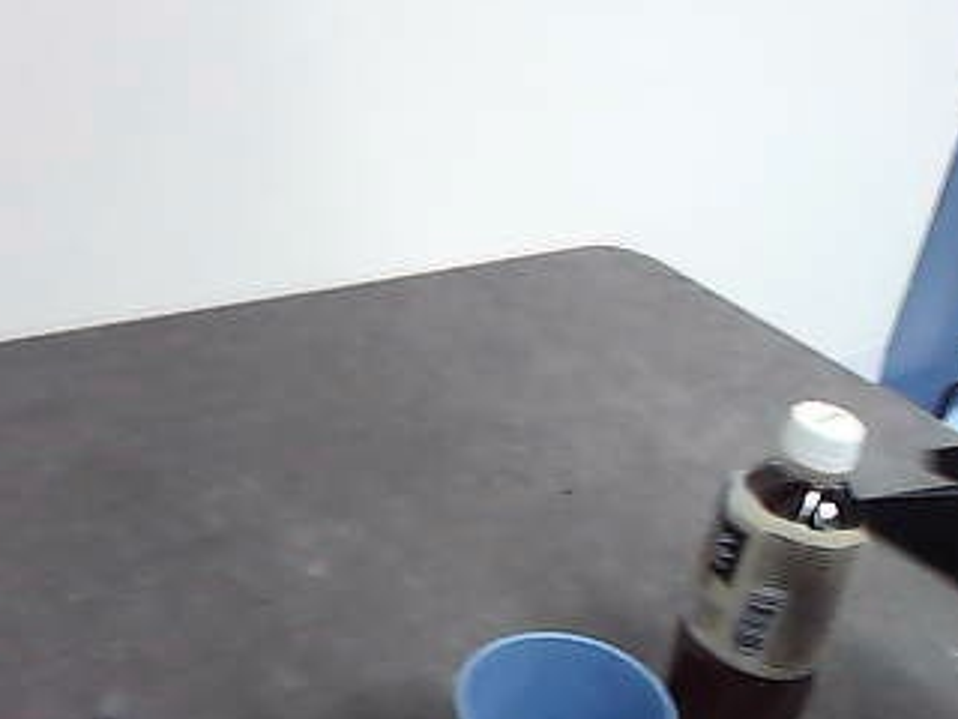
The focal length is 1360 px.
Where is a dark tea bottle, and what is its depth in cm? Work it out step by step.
Location: (752, 660)
Opposite edges: (691, 602), (823, 643)
Apparent span = √((823 - 691)² + (643 - 602)²) = 138 px
Actual span ≈ 6.0 cm
Distance from the camera = focal length × actual span / apparent span = 1360 × 6.0 / 138 = 59.1 cm
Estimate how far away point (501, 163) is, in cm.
110.9
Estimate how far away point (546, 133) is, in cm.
113.3
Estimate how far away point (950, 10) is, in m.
1.54
